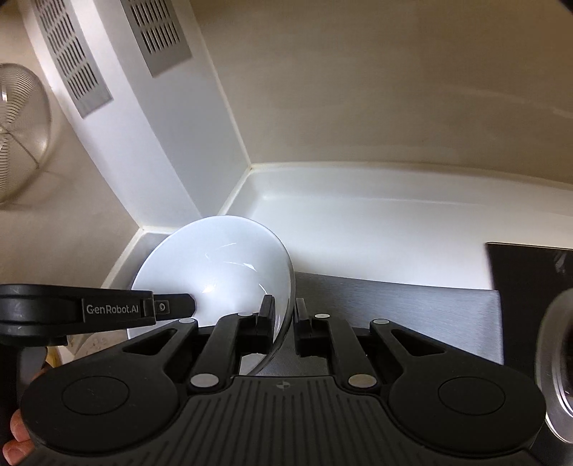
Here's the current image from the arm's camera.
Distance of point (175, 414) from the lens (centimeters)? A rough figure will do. Around 4 cm.
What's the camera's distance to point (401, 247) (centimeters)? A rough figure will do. It's 35 cm away.
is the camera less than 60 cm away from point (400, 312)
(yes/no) Yes.
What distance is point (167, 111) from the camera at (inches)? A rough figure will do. I'd say 10 in.
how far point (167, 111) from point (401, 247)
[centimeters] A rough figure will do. That's roughly 34 cm.
